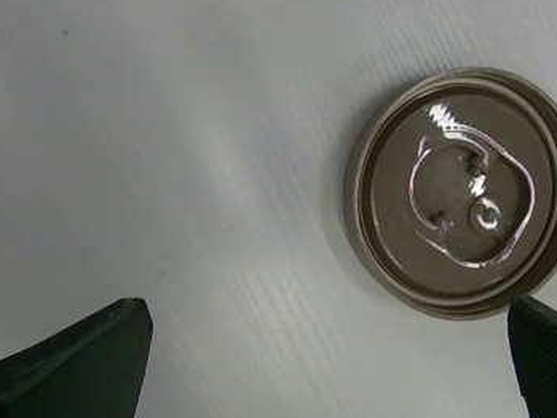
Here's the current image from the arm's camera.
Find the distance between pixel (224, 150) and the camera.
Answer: around 0.273m
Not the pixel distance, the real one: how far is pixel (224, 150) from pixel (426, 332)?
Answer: around 0.132m
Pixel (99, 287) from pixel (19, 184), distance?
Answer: around 0.053m
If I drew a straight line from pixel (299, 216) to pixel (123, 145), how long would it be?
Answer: around 0.081m
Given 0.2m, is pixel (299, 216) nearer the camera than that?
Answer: no
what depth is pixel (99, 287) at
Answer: around 0.270m
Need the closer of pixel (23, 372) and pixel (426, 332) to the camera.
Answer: pixel (23, 372)
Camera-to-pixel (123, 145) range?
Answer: around 0.265m
